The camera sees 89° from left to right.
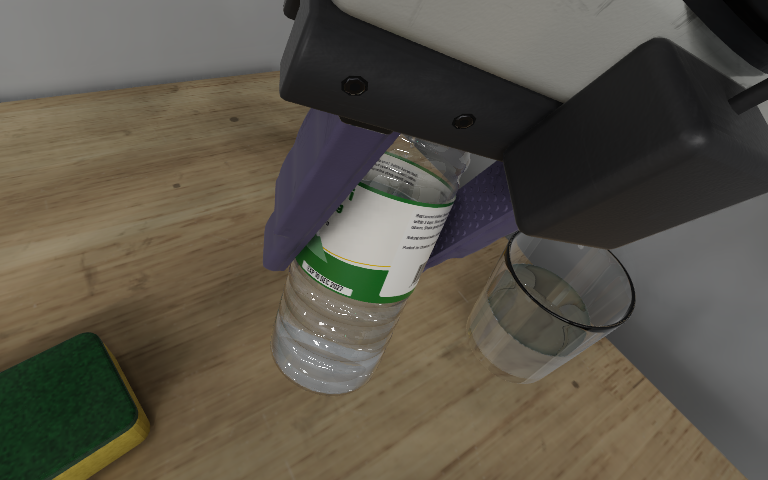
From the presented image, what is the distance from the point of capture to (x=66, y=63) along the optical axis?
15.56 inches

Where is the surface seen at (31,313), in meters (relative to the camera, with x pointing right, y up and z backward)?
(-0.231, -0.048, -0.255)

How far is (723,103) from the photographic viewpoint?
61 mm

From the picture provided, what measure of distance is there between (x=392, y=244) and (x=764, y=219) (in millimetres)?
368

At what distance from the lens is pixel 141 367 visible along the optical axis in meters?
0.244

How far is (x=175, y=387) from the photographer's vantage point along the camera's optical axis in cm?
24.0

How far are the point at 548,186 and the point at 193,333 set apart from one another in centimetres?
26.0

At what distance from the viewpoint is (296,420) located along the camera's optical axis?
0.240 metres

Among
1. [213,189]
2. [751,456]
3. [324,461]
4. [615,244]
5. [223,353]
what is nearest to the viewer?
[615,244]

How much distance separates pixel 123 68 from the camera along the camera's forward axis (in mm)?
425

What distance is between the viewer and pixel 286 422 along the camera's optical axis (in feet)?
0.781

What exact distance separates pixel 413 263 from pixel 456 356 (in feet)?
0.490

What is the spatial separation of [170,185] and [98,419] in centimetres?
21.4

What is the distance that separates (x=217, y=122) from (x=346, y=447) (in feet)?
1.152

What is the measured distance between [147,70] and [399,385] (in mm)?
438

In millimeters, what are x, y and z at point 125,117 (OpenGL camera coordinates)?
(-266, 126, -401)

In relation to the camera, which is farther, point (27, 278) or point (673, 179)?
point (27, 278)

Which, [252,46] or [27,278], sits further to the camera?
[252,46]

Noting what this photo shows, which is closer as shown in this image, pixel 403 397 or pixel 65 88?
pixel 403 397

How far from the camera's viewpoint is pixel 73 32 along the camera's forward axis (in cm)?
38.1

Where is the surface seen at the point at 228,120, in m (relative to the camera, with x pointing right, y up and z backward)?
(-0.171, 0.131, -0.427)

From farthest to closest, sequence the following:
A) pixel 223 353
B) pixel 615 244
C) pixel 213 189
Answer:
pixel 213 189 > pixel 223 353 > pixel 615 244

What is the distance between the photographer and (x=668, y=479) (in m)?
0.255
